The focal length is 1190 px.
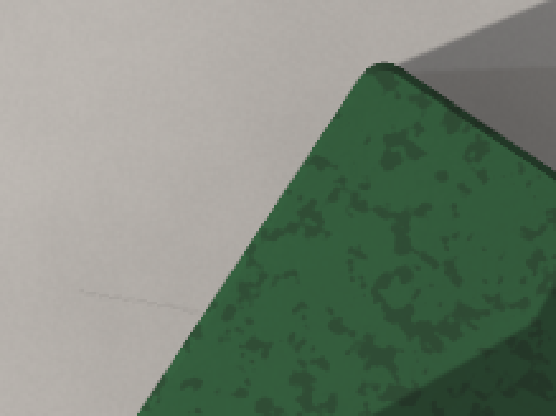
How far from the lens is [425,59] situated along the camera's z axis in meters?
0.167

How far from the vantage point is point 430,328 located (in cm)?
14.0

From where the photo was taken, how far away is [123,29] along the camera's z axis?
0.559 feet

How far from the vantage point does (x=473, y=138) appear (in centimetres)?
13.8

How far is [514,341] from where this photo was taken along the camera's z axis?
0.456 ft
